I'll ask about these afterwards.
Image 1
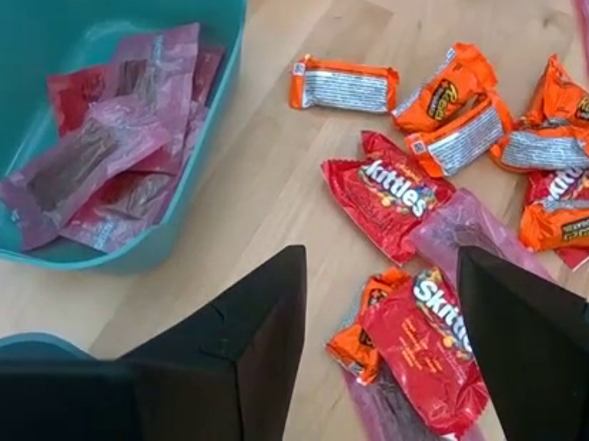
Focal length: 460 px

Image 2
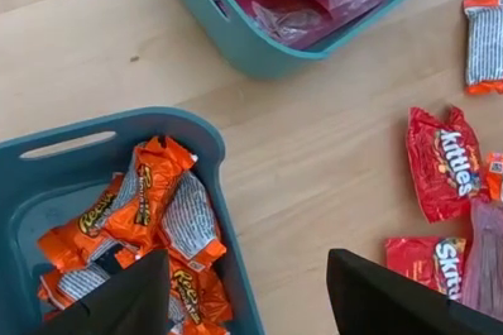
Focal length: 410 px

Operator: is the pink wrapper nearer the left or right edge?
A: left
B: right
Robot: B
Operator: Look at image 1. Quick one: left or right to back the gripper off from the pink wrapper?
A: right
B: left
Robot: A
